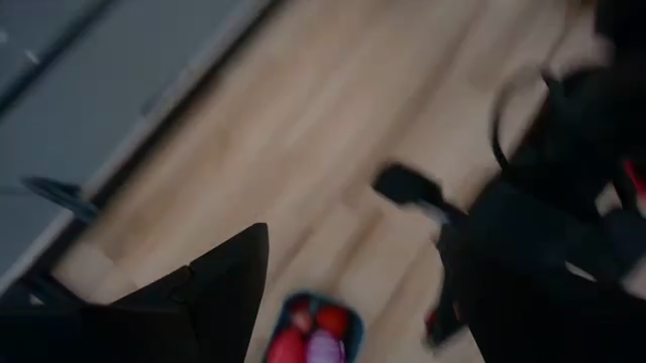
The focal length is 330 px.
> Is the point at (545, 156) more distant from the camera than 26 cm? (yes/no)
no
> Need depth of the point at (234, 81) from the camera. In centimeters, please. Leave out the unit.
49
> How far does the camera sit from the point at (301, 228), in centimeters? Leave out the unit.
46
